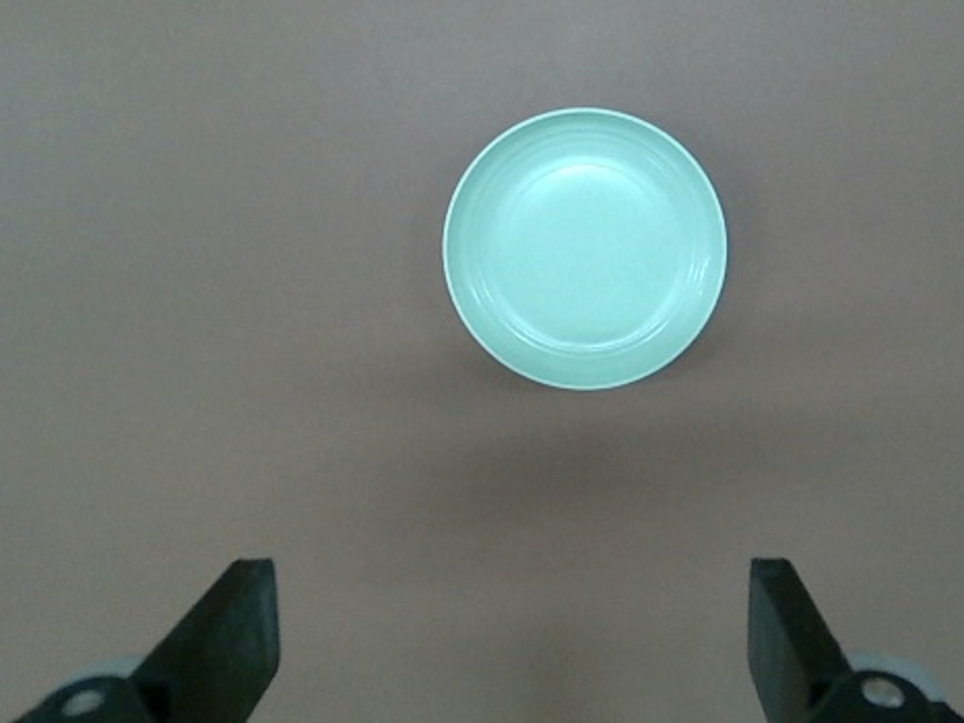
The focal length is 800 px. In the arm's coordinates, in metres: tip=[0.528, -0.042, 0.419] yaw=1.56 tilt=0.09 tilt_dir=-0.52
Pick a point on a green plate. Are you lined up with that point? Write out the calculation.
Green plate: pixel (585, 222)
Going straight down, the gripper lands at: (578, 261)
Gap right in the picture ≈ 0.005 m
Gap up in the picture ≈ 0.028 m
Picture right, in the arm's axes = (cos(yaw), sin(yaw)) = (cos(1.56), sin(1.56)) = (0.011, 1.000)
Picture up, in the arm's axes = (-sin(yaw), cos(yaw)) = (-1.000, 0.011)
Move = gap right * picture right + gap up * picture up = 0.005 * (0.011, 1.000) + 0.028 * (-1.000, 0.011) = (-0.028, 0.005) m
Goal = tip + move = (0.528, -0.042) + (-0.028, 0.005) = (0.500, -0.037) m
Length of the move = sqrt((-0.028)^2 + 0.005^2) = 0.028 m
Lined up (within 0.02 m)? 0.028 >= 0.02, so no
